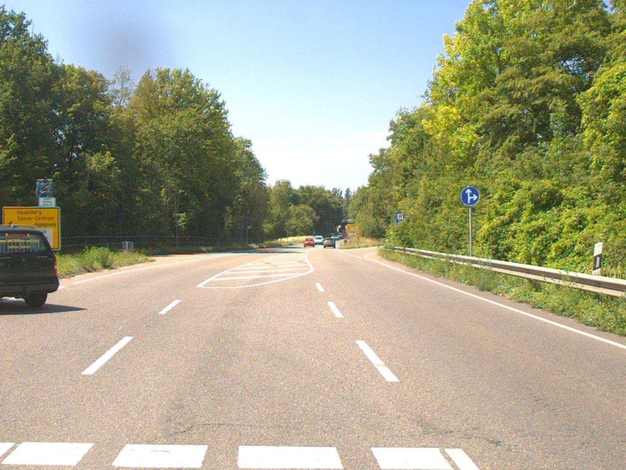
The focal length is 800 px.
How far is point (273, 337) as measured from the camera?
11.3 m

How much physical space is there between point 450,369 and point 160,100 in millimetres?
64207

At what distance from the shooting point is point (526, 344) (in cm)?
1093

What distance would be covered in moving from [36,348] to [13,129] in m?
39.9

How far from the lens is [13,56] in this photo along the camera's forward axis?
4636 centimetres

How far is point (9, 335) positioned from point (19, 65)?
1543 inches

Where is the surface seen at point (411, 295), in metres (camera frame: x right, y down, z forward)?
(2.29, 1.35, 19.03)

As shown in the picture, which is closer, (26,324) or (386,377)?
(386,377)

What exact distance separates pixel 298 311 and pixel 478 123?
1011 inches

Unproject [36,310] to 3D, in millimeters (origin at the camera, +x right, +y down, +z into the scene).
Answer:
(-5024, 1309, 14336)

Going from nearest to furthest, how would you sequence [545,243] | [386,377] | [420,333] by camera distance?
[386,377]
[420,333]
[545,243]

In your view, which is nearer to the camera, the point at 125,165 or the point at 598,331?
the point at 598,331

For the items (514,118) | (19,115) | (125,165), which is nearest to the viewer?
(514,118)

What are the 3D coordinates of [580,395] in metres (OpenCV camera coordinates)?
(2.48, 1.42, 7.63)

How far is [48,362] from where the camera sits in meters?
8.80

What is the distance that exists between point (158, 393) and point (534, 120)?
89.1 ft

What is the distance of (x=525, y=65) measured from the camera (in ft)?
109

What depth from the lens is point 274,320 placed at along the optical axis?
1343cm

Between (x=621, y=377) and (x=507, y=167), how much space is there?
22553mm

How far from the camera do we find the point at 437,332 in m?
12.1

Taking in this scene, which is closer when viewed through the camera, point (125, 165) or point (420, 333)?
point (420, 333)

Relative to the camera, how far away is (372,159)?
63986 mm

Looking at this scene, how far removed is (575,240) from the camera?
23.0 m
